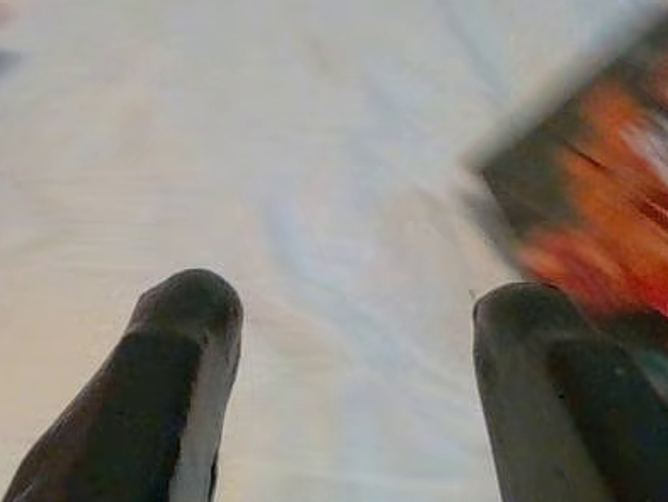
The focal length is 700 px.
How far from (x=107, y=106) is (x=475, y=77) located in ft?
0.643

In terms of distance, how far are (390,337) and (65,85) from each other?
0.722 feet

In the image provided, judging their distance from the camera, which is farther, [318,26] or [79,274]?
[318,26]

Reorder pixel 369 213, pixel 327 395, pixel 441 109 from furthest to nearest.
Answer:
pixel 441 109
pixel 369 213
pixel 327 395

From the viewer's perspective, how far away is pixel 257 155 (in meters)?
0.310

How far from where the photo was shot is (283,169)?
304 mm

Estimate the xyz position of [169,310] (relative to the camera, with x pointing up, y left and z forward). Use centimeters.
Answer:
(-0.7, 2.0, 8.4)

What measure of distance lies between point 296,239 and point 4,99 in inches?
6.85

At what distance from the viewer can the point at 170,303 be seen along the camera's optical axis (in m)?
0.085

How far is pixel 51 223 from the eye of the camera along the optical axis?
269 millimetres

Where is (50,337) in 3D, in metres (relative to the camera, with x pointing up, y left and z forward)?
(-0.029, 0.096, 0.227)

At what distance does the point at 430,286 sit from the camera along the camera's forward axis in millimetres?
258

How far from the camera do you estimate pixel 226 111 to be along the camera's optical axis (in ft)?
1.105

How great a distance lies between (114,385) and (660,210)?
20.5 cm

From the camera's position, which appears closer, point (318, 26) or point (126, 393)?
point (126, 393)

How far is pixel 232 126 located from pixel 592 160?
0.534 feet

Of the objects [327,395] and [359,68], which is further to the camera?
[359,68]

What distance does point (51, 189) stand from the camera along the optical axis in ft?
0.931

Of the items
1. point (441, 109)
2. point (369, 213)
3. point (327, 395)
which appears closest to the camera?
point (327, 395)

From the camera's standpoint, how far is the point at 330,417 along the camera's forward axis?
0.212 meters

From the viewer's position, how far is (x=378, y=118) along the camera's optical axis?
0.342m

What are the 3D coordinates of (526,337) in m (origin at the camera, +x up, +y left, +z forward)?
(-0.011, -0.023, 0.085)

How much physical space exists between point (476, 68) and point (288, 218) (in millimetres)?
174
